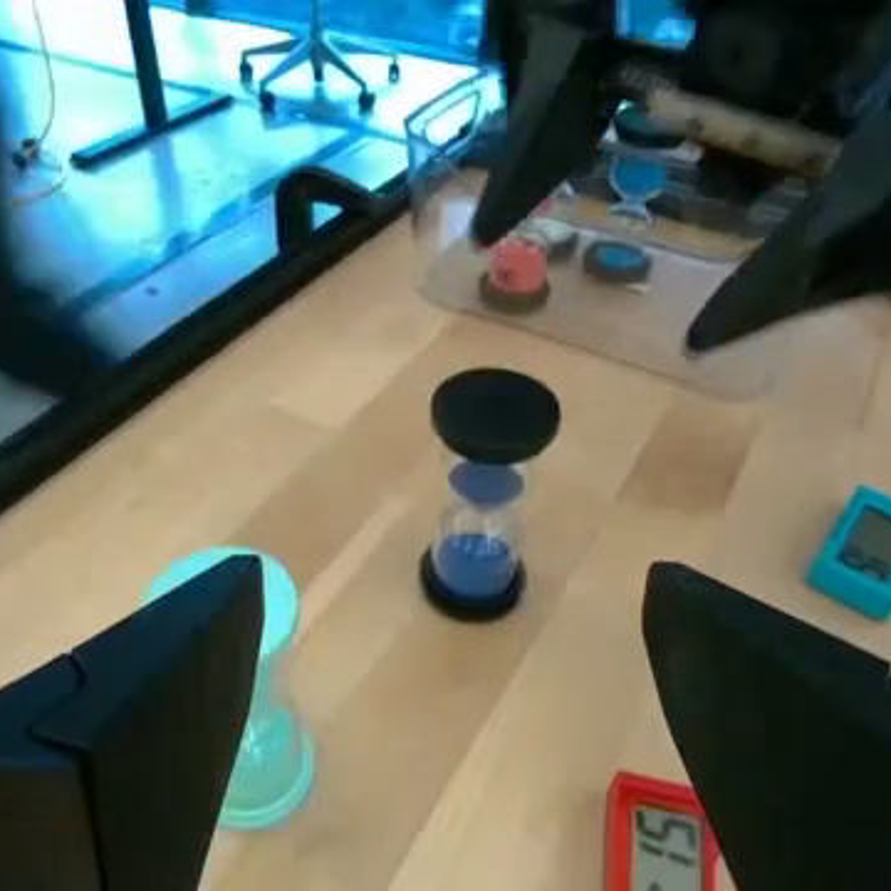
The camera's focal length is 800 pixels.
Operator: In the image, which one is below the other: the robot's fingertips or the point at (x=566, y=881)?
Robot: The point at (x=566, y=881).
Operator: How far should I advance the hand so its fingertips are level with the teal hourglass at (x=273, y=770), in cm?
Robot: About 11.7 cm.
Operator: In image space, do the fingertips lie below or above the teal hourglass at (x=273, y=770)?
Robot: Above.
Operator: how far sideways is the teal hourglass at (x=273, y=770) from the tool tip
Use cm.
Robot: Left 4.5 cm.
